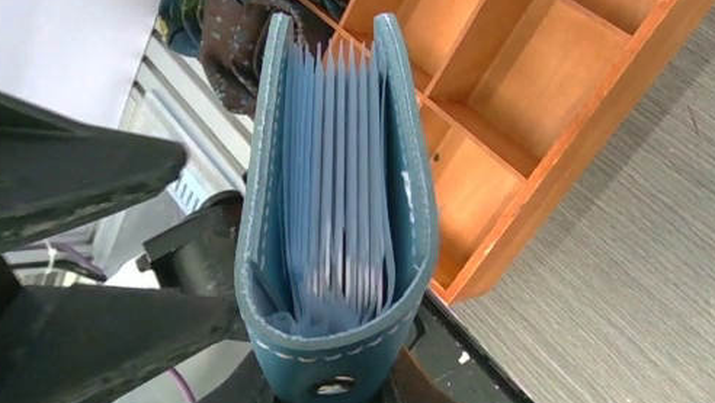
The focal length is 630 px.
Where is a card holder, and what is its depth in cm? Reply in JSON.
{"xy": [334, 258], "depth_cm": 9.4}
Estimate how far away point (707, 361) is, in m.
0.333
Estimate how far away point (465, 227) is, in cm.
41.5
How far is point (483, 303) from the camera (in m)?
0.418
